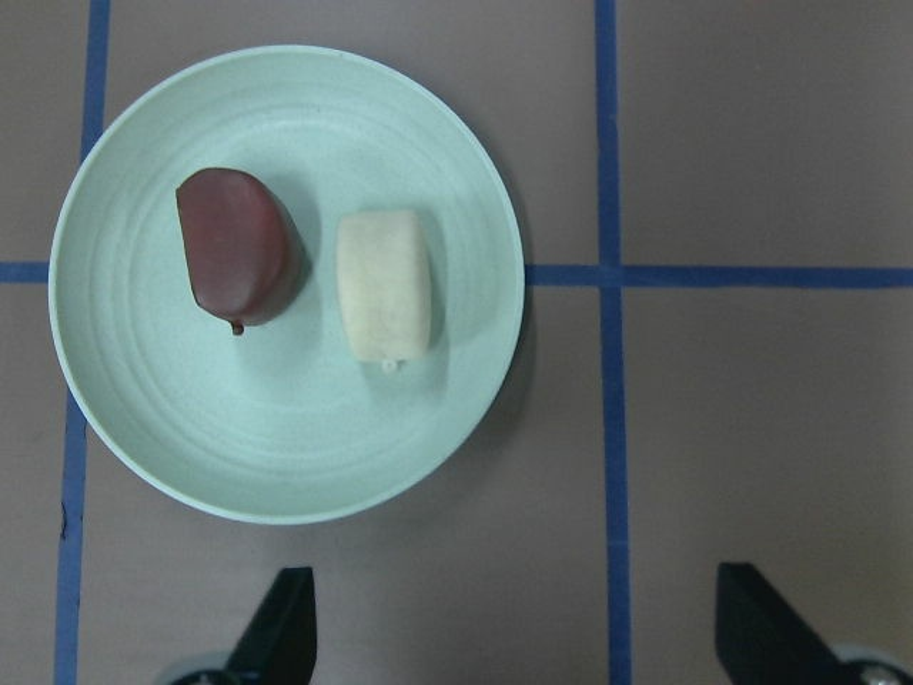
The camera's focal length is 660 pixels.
The true width of the pale green plate is 19.8 cm.
The pale green plate sits 29.1 cm from the camera.
